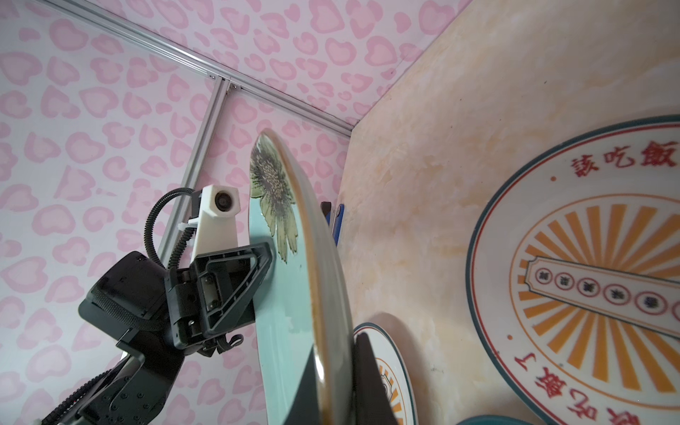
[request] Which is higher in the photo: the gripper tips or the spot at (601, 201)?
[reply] The spot at (601, 201).
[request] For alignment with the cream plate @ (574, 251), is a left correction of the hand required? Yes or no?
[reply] No.
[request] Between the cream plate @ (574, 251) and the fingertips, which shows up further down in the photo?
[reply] The fingertips.
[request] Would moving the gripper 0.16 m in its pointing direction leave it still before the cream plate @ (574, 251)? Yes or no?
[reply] No.
